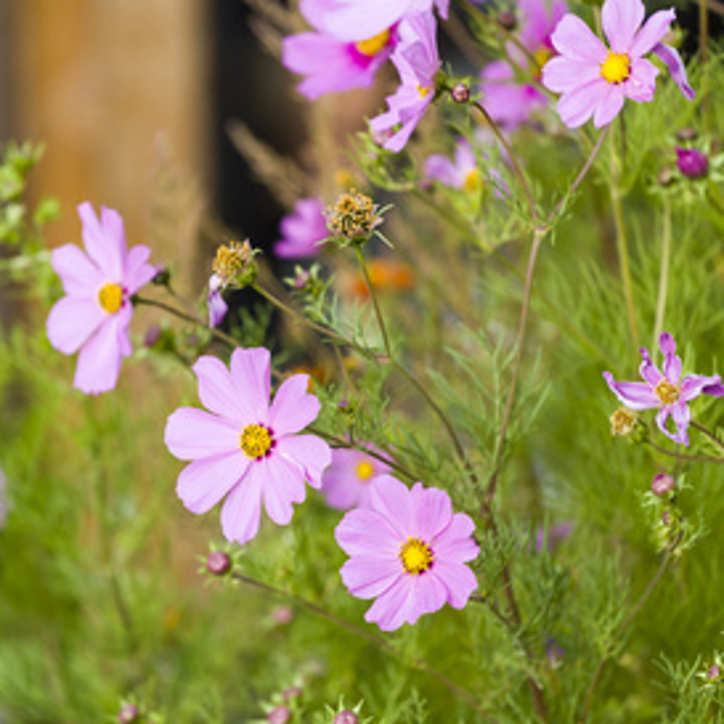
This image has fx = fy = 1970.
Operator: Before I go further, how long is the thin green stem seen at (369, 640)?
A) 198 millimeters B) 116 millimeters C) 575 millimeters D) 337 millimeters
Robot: B
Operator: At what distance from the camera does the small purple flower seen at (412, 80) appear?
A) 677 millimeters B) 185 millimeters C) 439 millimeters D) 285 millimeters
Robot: A
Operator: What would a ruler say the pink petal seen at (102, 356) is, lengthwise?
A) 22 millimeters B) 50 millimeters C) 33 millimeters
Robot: C
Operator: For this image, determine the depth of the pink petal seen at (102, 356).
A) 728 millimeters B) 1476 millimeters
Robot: A
